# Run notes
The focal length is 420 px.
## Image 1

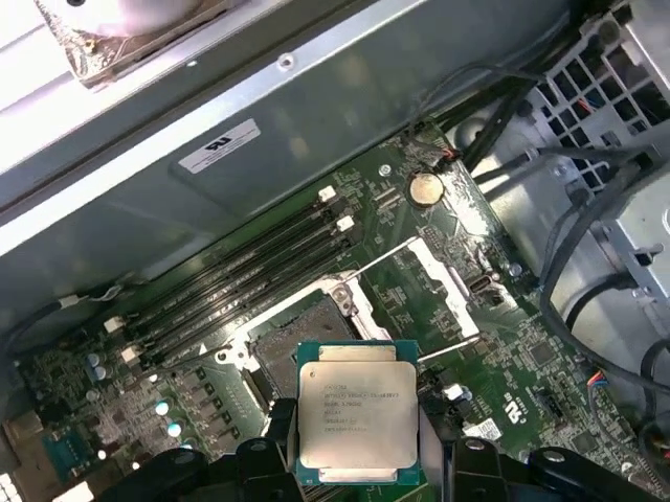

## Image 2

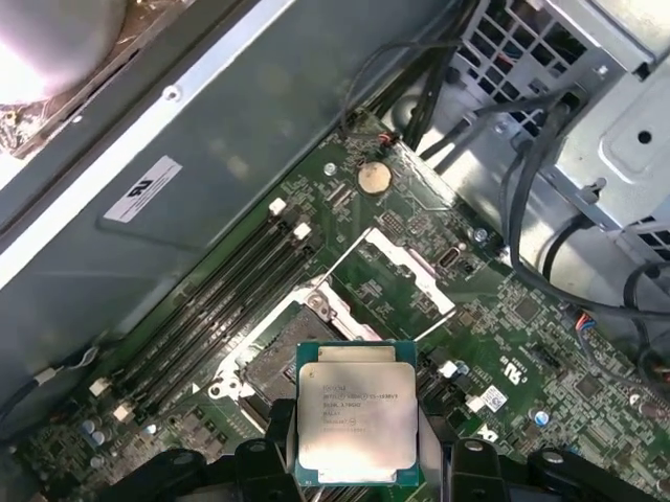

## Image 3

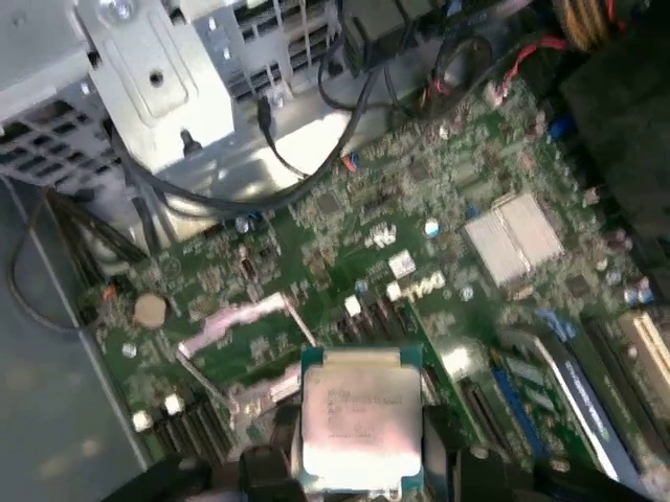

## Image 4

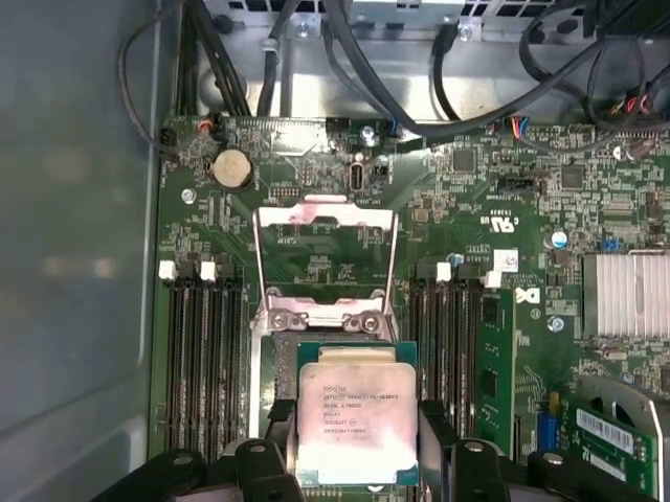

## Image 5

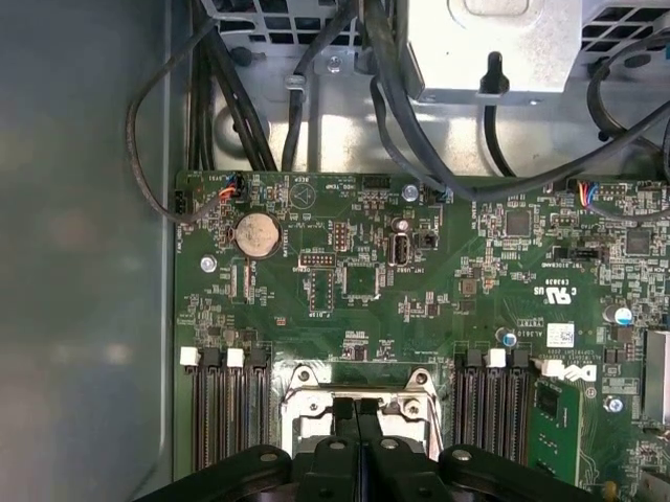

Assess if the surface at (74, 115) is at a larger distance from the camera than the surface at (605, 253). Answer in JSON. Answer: {"estimate": false}
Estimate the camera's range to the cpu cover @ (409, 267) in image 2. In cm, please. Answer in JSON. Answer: {"estimate_cm": 25.4}
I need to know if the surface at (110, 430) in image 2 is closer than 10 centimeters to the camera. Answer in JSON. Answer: {"estimate": false}
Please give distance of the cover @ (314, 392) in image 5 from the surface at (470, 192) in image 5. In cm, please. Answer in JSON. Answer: {"estimate_cm": 11.4}
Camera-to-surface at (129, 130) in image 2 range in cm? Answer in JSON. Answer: {"estimate_cm": 11.0}
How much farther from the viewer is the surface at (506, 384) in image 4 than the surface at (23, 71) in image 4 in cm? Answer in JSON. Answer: {"estimate_cm": 5.8}
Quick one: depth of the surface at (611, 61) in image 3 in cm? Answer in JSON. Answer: {"estimate_cm": 18.8}
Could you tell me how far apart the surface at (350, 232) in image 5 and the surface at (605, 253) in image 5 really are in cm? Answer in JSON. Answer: {"estimate_cm": 12.1}
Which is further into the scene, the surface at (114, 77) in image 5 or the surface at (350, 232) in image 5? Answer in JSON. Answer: {"estimate": "surface at (350, 232) in image 5"}
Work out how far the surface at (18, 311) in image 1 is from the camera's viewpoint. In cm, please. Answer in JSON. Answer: {"estimate_cm": 18.9}
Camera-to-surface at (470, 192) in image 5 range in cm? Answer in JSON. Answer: {"estimate_cm": 17.7}
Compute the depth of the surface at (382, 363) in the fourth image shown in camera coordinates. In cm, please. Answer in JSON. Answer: {"estimate_cm": 15.7}
